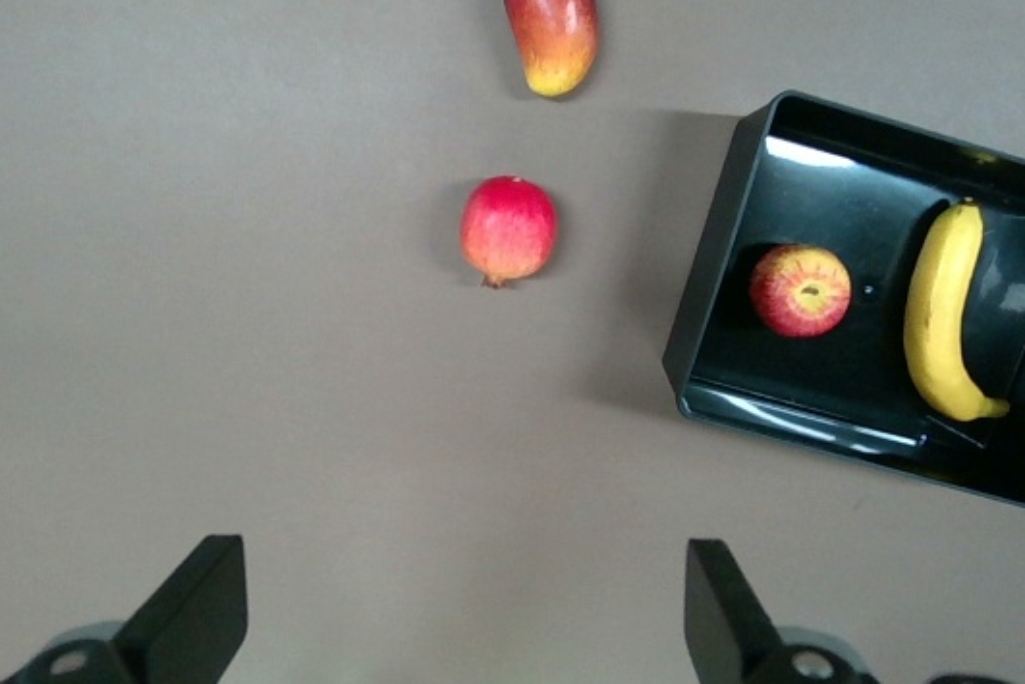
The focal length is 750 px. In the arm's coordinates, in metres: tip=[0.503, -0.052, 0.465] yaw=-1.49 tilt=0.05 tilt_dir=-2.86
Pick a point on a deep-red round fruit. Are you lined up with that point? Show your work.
Deep-red round fruit: at (510, 230)
Spot straight below the gripper: (495, 293)
Error right in the picture ≈ 0.014 m
Error up in the picture ≈ 0.056 m
Picture right, in the arm's axes = (cos(yaw), sin(yaw)) = (cos(-1.49), sin(-1.49)) = (0.081, -0.997)
Picture up, in the arm's axes = (-sin(yaw), cos(yaw)) = (0.997, 0.081)
Move = error right * picture right + error up * picture up = 0.014 * (0.081, -0.997) + 0.056 * (0.997, 0.081) = (0.057, -0.009) m
New position = tip + move = (0.503, -0.052) + (0.057, -0.009) = (0.560, -0.061) m
Distance to move = sqrt(0.057^2 + (-0.009)^2) = 0.058 m
Lined up (within 0.02 m)? 0.058 >= 0.02, so no
